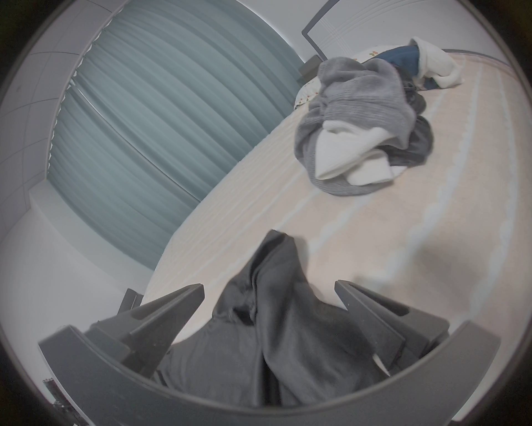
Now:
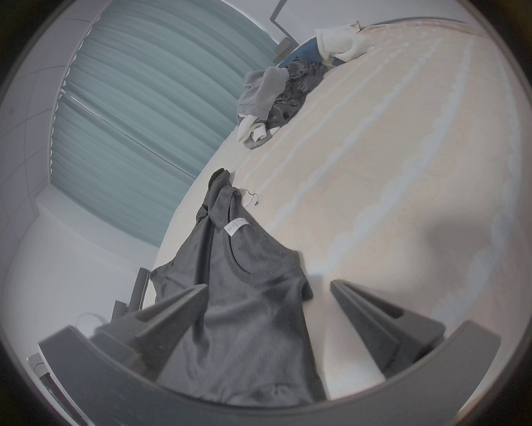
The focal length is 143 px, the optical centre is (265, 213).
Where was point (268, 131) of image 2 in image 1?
[391, 170]
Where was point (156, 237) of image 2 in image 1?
[150, 259]
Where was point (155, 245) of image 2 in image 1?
[148, 267]
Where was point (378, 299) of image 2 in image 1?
on the gripper
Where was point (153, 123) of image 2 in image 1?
[160, 134]
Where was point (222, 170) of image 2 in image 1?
[283, 238]
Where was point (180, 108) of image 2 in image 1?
[191, 120]
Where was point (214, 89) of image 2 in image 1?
[232, 104]
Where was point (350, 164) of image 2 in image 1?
out of view
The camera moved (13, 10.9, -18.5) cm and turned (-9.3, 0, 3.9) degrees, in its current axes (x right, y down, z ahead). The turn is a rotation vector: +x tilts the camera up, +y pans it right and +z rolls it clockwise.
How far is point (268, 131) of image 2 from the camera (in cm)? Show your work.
Match in image 1: (391, 170)
Lens distortion: too large to triangulate
Estimated depth: about 30.3 cm
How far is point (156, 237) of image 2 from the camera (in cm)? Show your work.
Match in image 1: (150, 259)
Lens distortion: too large to triangulate
Estimated depth: about 208.6 cm
